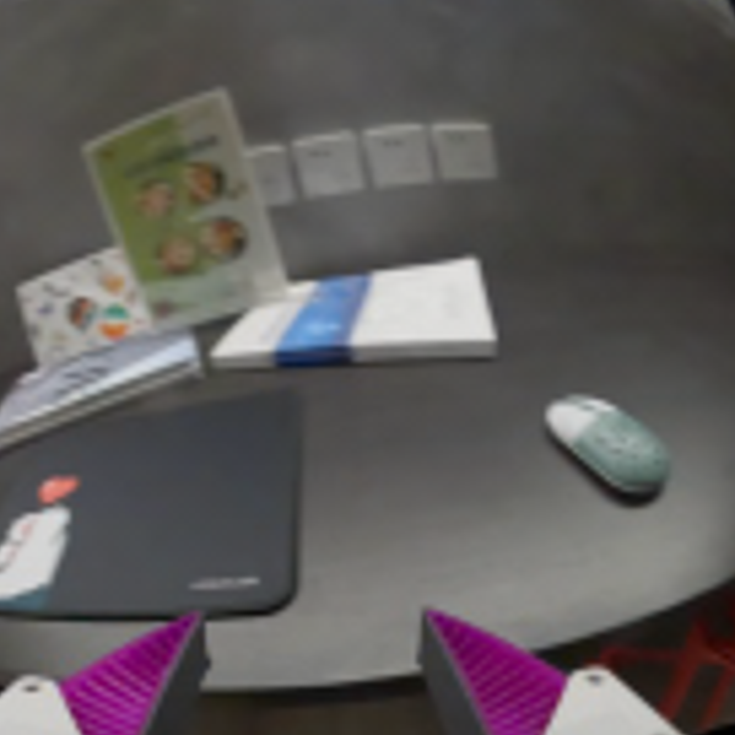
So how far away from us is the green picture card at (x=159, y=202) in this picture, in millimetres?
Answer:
566mm
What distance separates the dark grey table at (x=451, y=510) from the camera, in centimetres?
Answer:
28.3cm
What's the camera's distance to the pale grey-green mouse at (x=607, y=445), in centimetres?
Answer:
28.3cm
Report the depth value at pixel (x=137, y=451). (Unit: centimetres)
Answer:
38.3cm
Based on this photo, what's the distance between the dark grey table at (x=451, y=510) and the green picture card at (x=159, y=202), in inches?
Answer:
21.0in
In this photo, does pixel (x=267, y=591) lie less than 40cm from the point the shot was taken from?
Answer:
Yes
